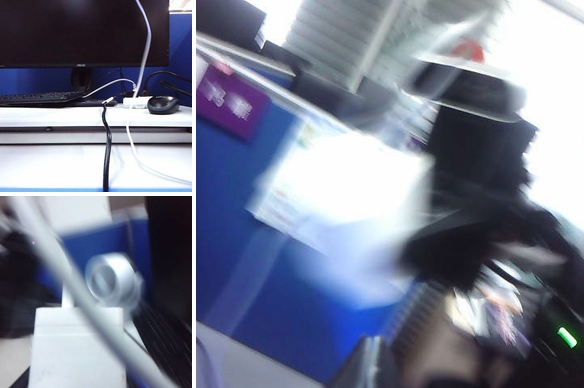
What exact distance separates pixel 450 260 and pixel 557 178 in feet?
5.783

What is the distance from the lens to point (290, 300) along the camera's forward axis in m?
0.681

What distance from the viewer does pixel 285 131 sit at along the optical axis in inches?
24.60

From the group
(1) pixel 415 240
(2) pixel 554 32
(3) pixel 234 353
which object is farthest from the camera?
(2) pixel 554 32

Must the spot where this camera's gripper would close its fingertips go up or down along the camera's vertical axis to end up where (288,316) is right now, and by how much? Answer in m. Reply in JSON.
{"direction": "down", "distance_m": 0.187}

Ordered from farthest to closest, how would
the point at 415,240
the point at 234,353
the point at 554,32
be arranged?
the point at 554,32 → the point at 234,353 → the point at 415,240

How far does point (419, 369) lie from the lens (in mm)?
1611

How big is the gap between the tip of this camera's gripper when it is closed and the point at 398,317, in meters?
0.593

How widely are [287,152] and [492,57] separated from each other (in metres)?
1.444

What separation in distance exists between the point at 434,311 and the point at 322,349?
0.959m

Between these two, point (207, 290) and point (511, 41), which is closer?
point (207, 290)

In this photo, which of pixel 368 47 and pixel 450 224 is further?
pixel 368 47

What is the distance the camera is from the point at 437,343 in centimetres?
158.3

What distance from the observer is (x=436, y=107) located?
22.7 centimetres

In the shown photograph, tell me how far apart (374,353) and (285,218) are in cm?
58.7

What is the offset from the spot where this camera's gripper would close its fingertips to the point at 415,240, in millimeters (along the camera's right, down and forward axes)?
(17, -15, 84)

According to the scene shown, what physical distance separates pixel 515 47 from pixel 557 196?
0.751 m

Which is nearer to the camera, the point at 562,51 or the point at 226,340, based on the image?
the point at 226,340

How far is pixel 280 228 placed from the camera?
0.652m

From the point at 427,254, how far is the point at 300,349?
601 mm

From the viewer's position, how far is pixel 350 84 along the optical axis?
1.900 m

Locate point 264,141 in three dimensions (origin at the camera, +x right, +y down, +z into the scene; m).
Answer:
(-0.211, -0.088, 0.631)

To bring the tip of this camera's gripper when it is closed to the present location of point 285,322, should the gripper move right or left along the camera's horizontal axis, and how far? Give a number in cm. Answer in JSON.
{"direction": "left", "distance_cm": 18.8}

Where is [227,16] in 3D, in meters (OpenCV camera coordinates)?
(-0.512, -0.562, 1.195)

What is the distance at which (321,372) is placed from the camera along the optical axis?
0.698 meters

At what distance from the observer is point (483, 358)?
1.555 meters

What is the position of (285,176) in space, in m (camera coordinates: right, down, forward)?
(-0.176, -0.030, 0.635)
